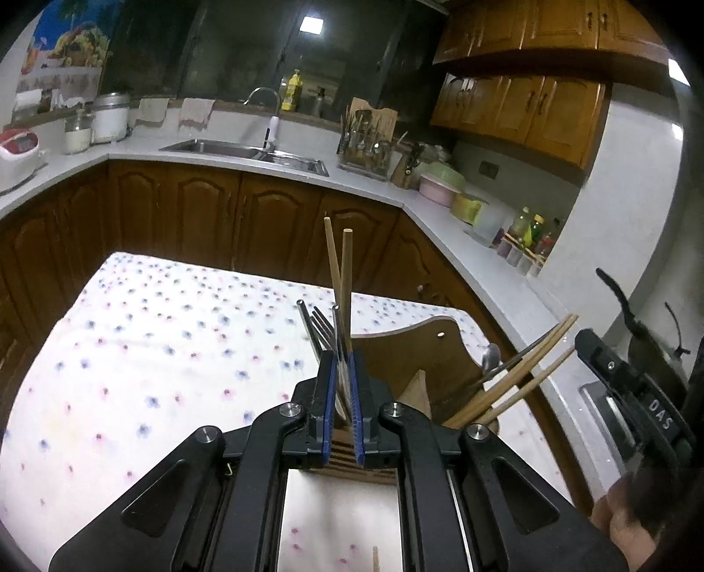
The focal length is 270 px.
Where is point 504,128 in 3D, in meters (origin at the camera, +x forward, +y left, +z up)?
(0.859, -0.713, 0.695)

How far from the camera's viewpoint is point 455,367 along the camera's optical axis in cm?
21.3

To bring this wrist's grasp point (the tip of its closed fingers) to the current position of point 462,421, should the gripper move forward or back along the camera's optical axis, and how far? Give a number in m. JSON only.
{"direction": "forward", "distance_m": 0.072}

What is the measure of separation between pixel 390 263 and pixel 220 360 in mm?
997

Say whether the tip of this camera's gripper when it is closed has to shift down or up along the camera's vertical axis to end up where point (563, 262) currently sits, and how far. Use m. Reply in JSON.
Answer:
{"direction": "up", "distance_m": 0.122}

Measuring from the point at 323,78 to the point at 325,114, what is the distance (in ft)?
0.842

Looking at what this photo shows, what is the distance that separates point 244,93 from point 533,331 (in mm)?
1875

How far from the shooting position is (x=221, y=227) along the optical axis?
1.113m

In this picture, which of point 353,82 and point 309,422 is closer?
point 309,422

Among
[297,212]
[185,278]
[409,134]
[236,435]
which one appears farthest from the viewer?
[409,134]

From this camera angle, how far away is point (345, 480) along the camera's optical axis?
9.18 inches

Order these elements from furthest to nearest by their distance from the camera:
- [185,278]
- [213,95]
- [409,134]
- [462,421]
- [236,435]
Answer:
[409,134], [213,95], [185,278], [462,421], [236,435]

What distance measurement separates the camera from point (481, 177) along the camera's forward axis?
4.530 feet

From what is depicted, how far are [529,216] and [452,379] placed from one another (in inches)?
43.93

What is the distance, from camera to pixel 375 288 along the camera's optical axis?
4.325 feet

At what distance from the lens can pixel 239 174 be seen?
0.993m

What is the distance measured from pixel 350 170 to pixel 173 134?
1.131m

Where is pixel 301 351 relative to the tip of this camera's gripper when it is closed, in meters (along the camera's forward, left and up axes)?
(0.237, 0.051, -0.052)

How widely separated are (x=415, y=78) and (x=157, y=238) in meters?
1.846

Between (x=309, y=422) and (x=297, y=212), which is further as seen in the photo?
(x=297, y=212)

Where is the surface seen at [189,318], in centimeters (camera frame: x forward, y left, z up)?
(34.6, 21.4, -4.2)

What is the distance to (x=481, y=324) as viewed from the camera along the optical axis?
615 mm

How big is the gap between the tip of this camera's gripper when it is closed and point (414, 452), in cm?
7.6

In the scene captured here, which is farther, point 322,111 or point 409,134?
point 409,134

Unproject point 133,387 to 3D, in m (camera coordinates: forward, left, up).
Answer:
(0.230, 0.236, -0.113)

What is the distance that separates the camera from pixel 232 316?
38.0 centimetres

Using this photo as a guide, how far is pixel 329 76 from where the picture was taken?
132.8 cm
